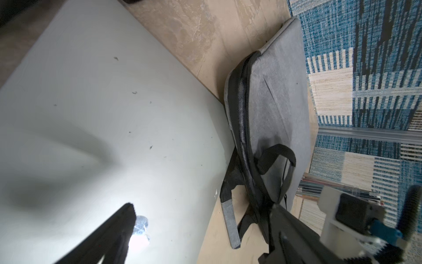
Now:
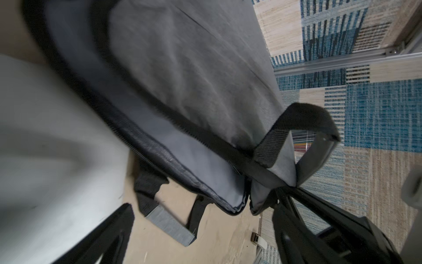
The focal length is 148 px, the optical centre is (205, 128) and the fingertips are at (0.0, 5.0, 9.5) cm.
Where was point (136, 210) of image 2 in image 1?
[218, 195]
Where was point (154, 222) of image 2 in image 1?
[224, 211]
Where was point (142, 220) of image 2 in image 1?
[219, 205]
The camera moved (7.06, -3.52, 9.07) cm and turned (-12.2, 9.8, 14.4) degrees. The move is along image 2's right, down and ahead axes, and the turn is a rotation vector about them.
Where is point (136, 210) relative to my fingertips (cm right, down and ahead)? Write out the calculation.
Same point in image 1: (218, 195)
Lens distortion: small
Without the rotation = (218, 195) rotated by (12.2, -9.8, -14.4) degrees = (204, 158)
Disparity in x = 204 − 136 = 68 px
Pixels from centre = 204 − 205 = -1 px
Depth = (focal length × move right − pixels from centre × move ahead) / disparity = (148 × 7.06 − (-1) × 9.07) / 68 = (1044.88 − (-9.07)) / 68 = 1053.95 / 68 = 15.5 cm
Right of the camera ≈ -7.2 cm
Down from the camera ≈ 8.1 cm
Offset = (right, down, depth) − fingertips = (-7.2, 8.1, 15.5) − (0.0, 5.0, 9.5) = (-7.2, 3.1, 6.0) cm
Between the fingers? no
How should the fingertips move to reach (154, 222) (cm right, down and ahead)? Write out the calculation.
Same point in image 1: (224, 211)
Lens distortion: small
Without the rotation = (224, 211) rotated by (12.2, -9.8, -14.4) degrees = (213, 169)
Disparity in x = 213 − 154 = 59 px
Pixels from centre = 213 − 205 = 8 px
Depth = (focal length × move right − pixels from centre × move ahead) / disparity = (148 × 7.06 − 8 × 9.07) / 59 = (1044.88 − 72.56) / 59 = 972.32 / 59 = 16.5 cm
Right of the camera ≈ -5.6 cm
Down from the camera ≈ 9.9 cm
Offset = (right, down, depth) − fingertips = (-5.6, 9.9, 16.5) − (0.0, 5.0, 9.5) = (-5.6, 4.9, 7.0) cm
Between the fingers? no
